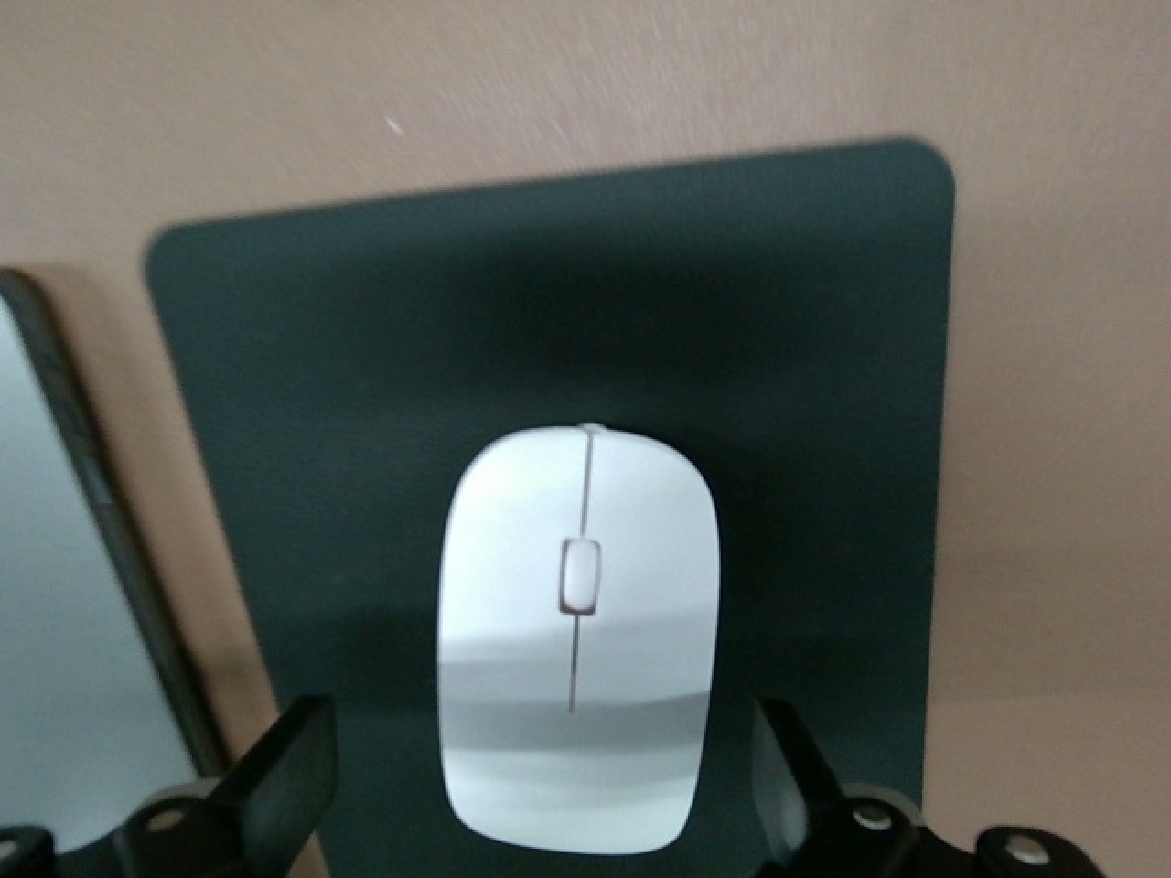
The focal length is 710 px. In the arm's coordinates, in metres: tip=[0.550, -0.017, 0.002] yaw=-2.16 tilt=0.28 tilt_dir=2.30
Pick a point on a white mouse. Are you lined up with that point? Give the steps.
White mouse: pixel (580, 641)
Spot straight below the gripper: (546, 714)
Error right in the picture ≈ 0.009 m
Error up in the picture ≈ 0.024 m
Picture right, in the arm's axes = (cos(yaw), sin(yaw)) = (cos(-2.16), sin(-2.16)) = (-0.556, -0.831)
Picture up, in the arm's axes = (-sin(yaw), cos(yaw)) = (0.831, -0.556)
Move = error right × picture right + error up × picture up = 0.009 × (-0.556, -0.831) + 0.024 × (0.831, -0.556) = (0.015, -0.021) m
New position = tip + move = (0.550, -0.017) + (0.015, -0.021) = (0.565, -0.038) m
Distance to move = √(0.015² + (-0.021)²) = 0.026 m
Lined up (within 0.02 m)? 0.026 ≥ 0.02, so no
